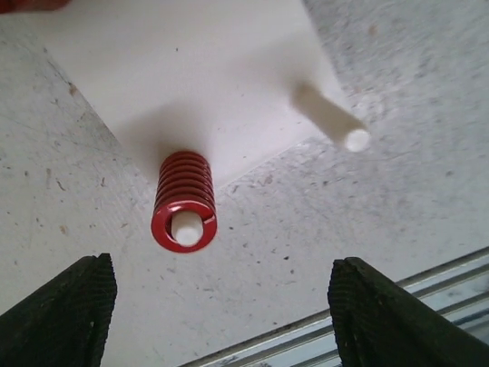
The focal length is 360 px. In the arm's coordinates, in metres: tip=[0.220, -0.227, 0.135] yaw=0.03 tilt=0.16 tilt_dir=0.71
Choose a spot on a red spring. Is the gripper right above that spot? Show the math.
Red spring: at (184, 181)
Going straight down, the gripper lands at: (202, 146)
Gap right in the picture ≈ -0.010 m
Gap up in the picture ≈ -0.005 m
Picture right, in the arm's axes = (cos(yaw), sin(yaw)) = (cos(0.03), sin(0.03)) = (1.000, 0.030)
Picture up, in the arm's axes = (-sin(yaw), cos(yaw)) = (-0.030, 1.000)
Move = gap right × picture right + gap up × picture up = -0.010 × (1.000, 0.030) + (-0.005) × (-0.030, 1.000) = (-0.010, -0.005) m
Target = tip + move = (0.220, -0.227) + (-0.010, -0.005) = (0.210, -0.232) m
Distance to move = √((-0.010)² + (-0.005)²) = 0.011 m
Lined up (within 0.02 m)? 0.011 < 0.02, so yes
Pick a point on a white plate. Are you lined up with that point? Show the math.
White plate: at (200, 22)
Going straight down, the gripper lands at: (202, 146)
Gap right in the picture ≈ 0.001 m
Gap up in the picture ≈ 0.065 m
Picture right, in the arm's axes = (cos(yaw), sin(yaw)) = (cos(0.03), sin(0.03)) = (1.000, 0.030)
Picture up, in the arm's axes = (-sin(yaw), cos(yaw)) = (-0.030, 1.000)
Move = gap right × picture right + gap up × picture up = 0.001 × (1.000, 0.030) + 0.065 × (-0.030, 1.000) = (-0.001, 0.065) m
Target = tip + move = (0.220, -0.227) + (-0.001, 0.065) = (0.219, -0.162) m
Distance to move = √((-0.001)² + 0.065²) = 0.065 m
Lined up (within 0.02 m)? 0.065 ≥ 0.02, so no
